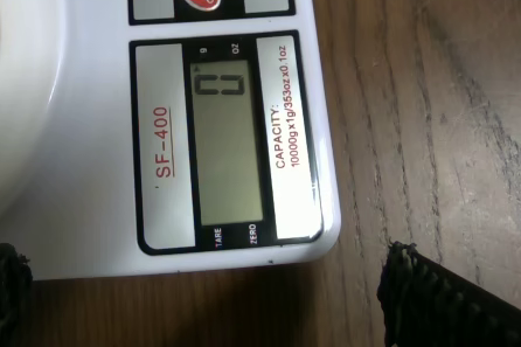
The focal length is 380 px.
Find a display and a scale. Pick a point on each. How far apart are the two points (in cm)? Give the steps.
Display: pixel (220, 78), depth ≈ 12.5 cm
Scale: pixel (152, 115), depth ≈ 12.2 cm
Difference in the image plane ≈ 2.5 cm
Depth difference = 12.5 − 12.2 = 0.3 cm
Straight-line distance = √(difference in the image plane² + depth difference²) = √(2.5² + 0.3²) = 2.5 cm
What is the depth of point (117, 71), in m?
0.125
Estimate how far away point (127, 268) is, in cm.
11.4
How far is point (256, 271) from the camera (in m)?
0.129
